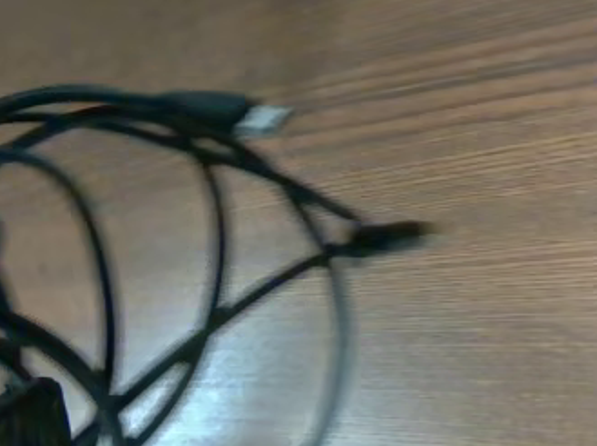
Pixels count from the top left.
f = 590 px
**What's the approach-axis offset to the USB plug at [256, 113] from the fingertips (centimetres)?**
24.2 cm ahead.

**Work out how far left or right the USB plug at [256, 113] is from the claw. Give it in centimetres.**
Looks like 5.6 cm left.

